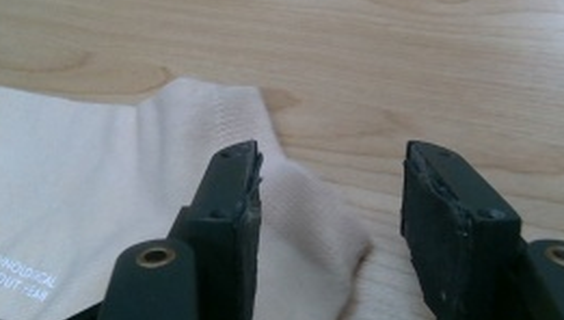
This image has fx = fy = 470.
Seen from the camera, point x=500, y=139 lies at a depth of 5.0 inches.
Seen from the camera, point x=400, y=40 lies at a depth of 6.1 inches.
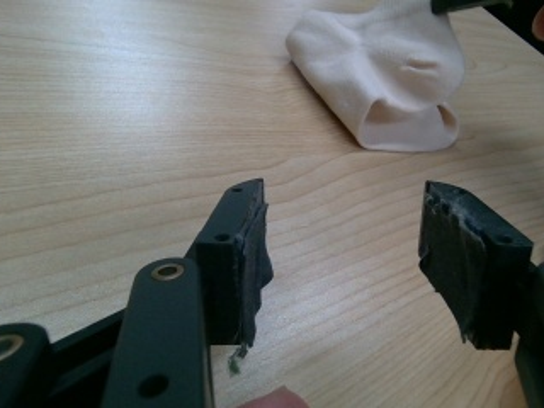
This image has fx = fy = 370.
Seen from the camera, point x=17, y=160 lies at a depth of 5.0 inches.
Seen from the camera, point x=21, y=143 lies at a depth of 5.2 inches.
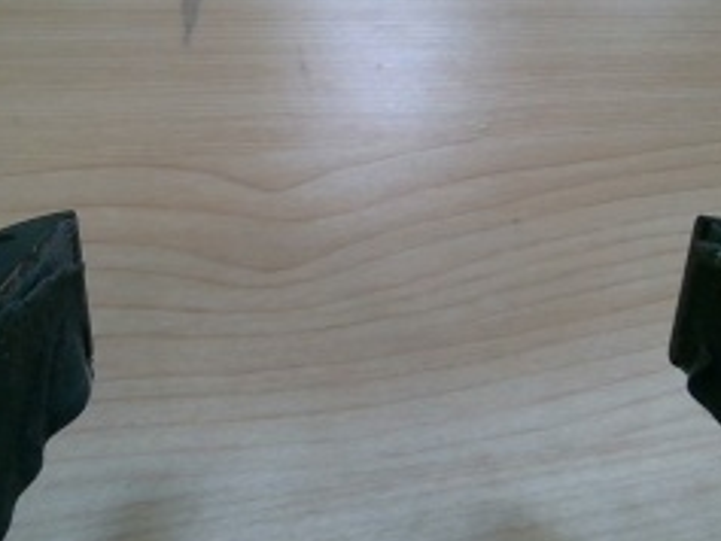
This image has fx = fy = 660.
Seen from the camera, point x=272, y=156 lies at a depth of 6.7 inches.
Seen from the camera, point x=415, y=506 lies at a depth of 4.7 inches.
